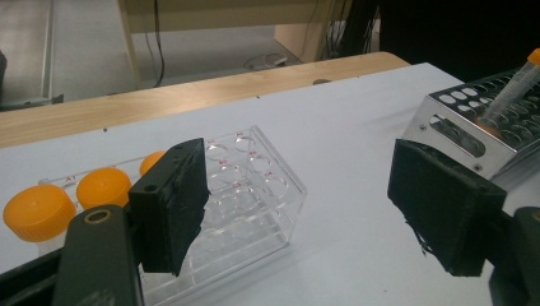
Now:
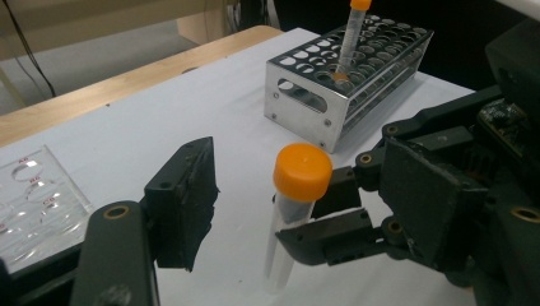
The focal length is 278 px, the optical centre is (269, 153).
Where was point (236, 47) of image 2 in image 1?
[362, 69]
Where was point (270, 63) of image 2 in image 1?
[430, 97]
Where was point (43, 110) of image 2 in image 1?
[201, 88]
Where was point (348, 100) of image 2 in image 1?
[515, 152]
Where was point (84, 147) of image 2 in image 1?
[242, 129]
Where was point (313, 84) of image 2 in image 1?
[476, 129]
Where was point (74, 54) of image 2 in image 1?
[182, 37]
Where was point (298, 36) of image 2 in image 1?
[427, 71]
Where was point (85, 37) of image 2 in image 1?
[202, 26]
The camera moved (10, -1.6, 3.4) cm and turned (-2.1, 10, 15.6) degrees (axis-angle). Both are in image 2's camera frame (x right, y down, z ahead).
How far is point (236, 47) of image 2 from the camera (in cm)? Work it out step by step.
In image 1: (362, 69)
Lens distortion: small
Without the rotation = (362, 69) rotated by (2.1, -10, -15.6) degrees = (286, 46)
Disparity in x = 286 − 236 = 50 px
Pixels from centre = 286 − 269 = 17 px
Depth = (focal length × move right − pixels from centre × move ahead) / disparity = (278 × 10 − 17 × 3.4) / 50 = (2780 − 57.8) / 50 = 2722.2 / 50 = 54.4 cm
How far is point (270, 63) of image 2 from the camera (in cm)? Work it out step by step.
In image 1: (430, 97)
Lens distortion: small
Without the rotation = (430, 97) rotated by (2.1, -10, -15.6) degrees = (352, 59)
Disparity in x = 352 − 270 = 82 px
Pixels from centre = 352 − 269 = 83 px
Depth = (focal length × move right − pixels from centre × move ahead) / disparity = (278 × 10 − 83 × 3.4) / 82 = (2780 − 282.2) / 82 = 2497.8 / 82 = 30.5 cm
